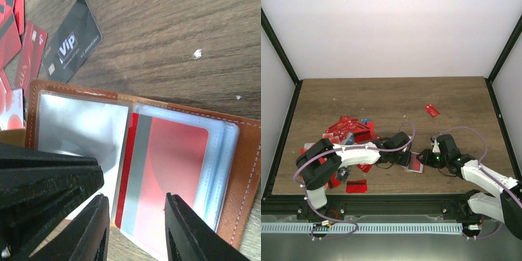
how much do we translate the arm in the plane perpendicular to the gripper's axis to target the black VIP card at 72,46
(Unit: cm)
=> left: 6.2cm, up: 5.9cm
